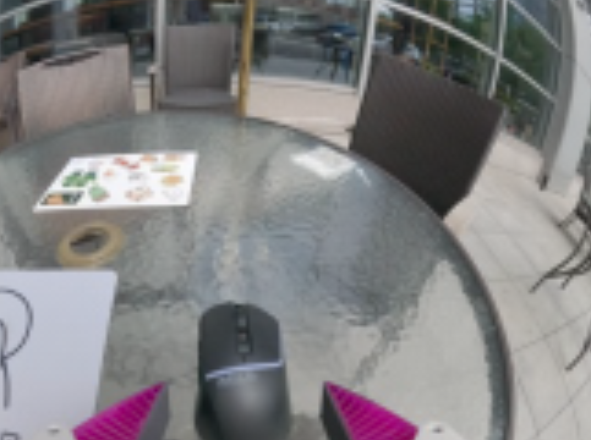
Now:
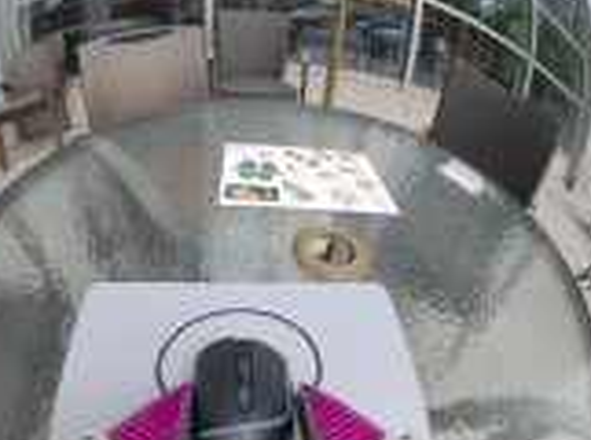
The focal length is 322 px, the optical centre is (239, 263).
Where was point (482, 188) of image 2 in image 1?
[345, 173]
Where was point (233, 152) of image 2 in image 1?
[72, 164]
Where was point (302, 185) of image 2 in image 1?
[106, 187]
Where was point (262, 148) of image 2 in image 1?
[98, 158]
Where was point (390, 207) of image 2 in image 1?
[183, 199]
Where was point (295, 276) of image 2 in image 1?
[48, 264]
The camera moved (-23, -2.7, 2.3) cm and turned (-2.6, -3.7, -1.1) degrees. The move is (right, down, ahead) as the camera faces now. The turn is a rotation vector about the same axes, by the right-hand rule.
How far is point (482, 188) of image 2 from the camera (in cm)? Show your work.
Match in image 1: (345, 173)
Lens distortion: too large to triangulate
Depth ~ 43.4 cm
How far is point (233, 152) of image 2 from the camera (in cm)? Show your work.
Match in image 1: (72, 164)
Lens distortion: too large to triangulate
Depth ~ 44.3 cm
